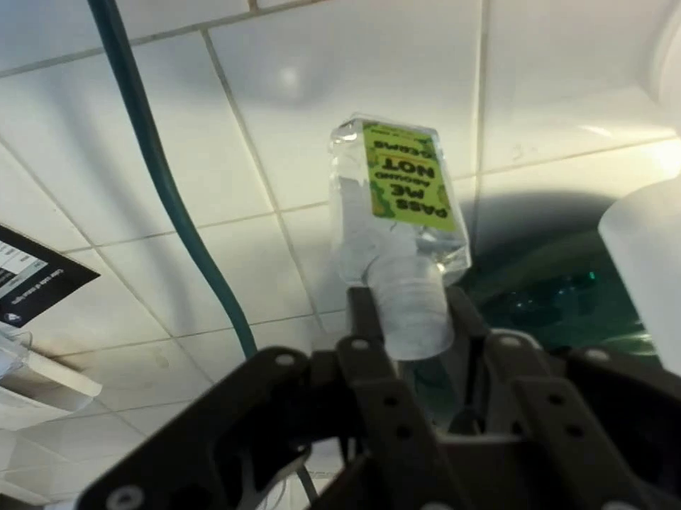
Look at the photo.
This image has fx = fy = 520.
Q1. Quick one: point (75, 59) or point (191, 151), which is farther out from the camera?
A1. point (191, 151)

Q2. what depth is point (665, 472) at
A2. 10.8 centimetres

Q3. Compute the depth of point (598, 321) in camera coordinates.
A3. 27.8 centimetres

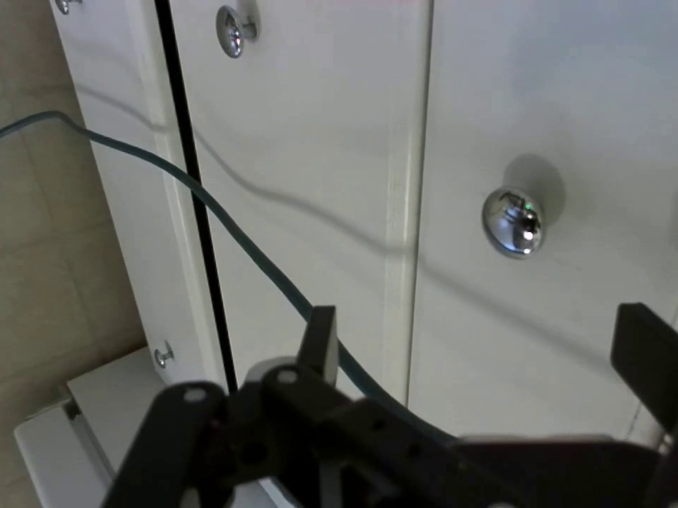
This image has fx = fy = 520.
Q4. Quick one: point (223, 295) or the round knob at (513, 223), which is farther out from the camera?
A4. point (223, 295)

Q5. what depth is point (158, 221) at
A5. 58.7 centimetres

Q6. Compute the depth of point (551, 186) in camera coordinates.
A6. 21.1 centimetres

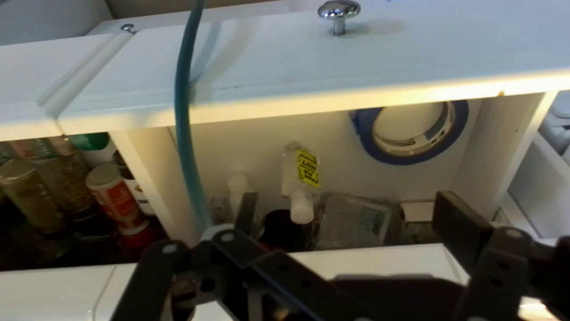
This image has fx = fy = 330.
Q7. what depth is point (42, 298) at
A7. 29.9 centimetres

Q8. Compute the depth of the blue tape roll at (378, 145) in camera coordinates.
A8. 35.3 centimetres

